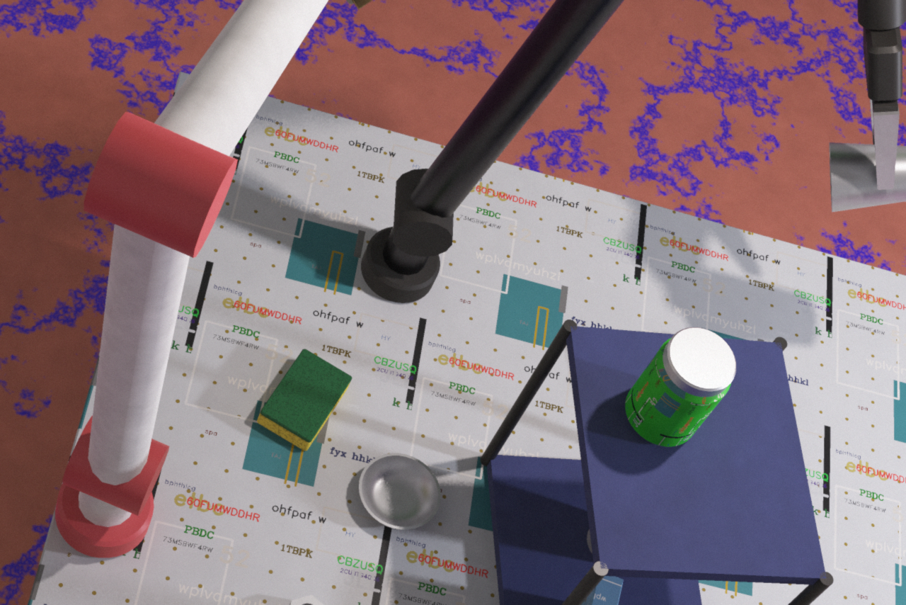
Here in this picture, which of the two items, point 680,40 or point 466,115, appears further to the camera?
point 680,40

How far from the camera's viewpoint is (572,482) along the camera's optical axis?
202.7cm

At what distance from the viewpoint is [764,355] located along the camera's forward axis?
184.1cm

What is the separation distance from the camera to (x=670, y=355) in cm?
166.9

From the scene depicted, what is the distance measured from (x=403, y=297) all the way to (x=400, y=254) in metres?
0.06

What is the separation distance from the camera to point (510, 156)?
312.7 cm

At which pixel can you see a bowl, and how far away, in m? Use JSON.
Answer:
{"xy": [399, 491], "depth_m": 1.977}

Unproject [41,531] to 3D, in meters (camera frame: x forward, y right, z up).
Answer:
(2.545, -0.568, -0.316)

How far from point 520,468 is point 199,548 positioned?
36.6 cm

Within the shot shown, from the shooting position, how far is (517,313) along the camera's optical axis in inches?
84.54

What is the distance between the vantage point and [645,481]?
1.72 metres

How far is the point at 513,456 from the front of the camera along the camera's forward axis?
202.5 centimetres

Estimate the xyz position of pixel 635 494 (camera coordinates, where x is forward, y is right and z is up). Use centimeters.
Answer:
(171.4, 16.9, -17.8)

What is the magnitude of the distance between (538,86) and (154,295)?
1.957 ft

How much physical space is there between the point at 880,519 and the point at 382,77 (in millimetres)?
1342

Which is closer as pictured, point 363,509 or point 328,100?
point 363,509

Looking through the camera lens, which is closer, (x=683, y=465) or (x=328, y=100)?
(x=683, y=465)

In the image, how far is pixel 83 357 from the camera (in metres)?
2.71
